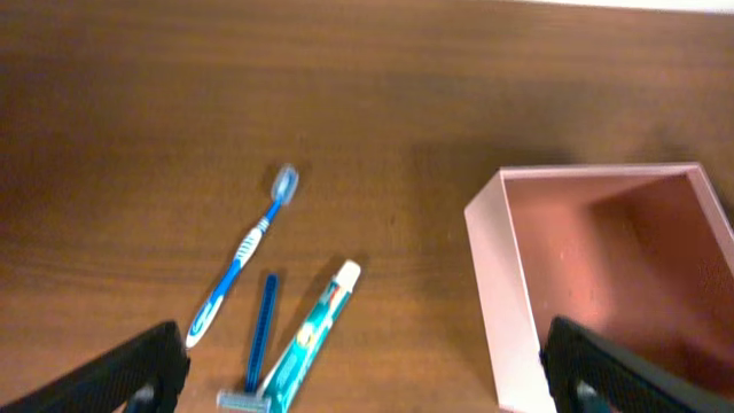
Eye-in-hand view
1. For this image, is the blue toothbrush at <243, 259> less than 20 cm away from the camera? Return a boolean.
False
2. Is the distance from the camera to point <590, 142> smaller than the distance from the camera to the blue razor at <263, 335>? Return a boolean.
False
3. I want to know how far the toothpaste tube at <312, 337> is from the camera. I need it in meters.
Approximately 0.320 m.
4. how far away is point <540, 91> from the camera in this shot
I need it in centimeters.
Maybe 47.6 cm.
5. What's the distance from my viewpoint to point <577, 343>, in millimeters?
Close to 81 mm.
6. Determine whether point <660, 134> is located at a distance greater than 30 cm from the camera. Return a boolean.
True
